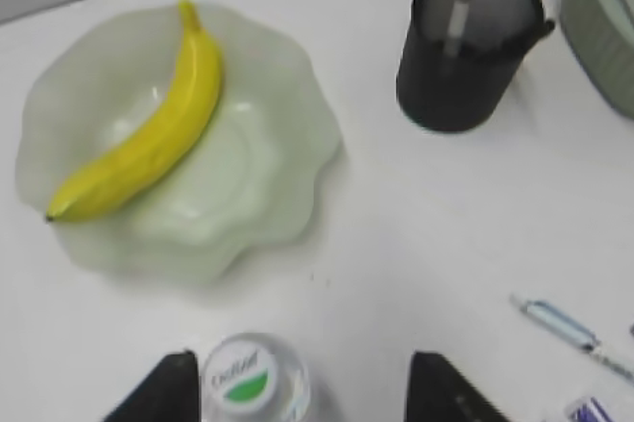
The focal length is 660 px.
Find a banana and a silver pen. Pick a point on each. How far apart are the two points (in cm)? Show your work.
Banana: pixel (99, 188), depth ≈ 43.1 cm
Silver pen: pixel (544, 313), depth ≈ 45.5 cm
Gap in the image plane ≈ 30.8 cm
Depth gap = 45.5 - 43.1 = 2.4 cm
Straight-line distance = √(gap in the image plane² + depth gap²) = √(30.8² + 2.4²) = 30.9 cm
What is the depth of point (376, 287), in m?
0.466
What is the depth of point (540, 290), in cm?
46.2
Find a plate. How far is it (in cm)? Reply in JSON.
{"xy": [239, 192], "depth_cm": 48.9}
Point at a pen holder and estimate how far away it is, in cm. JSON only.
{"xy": [446, 94], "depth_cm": 44.2}
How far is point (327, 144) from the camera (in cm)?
44.8
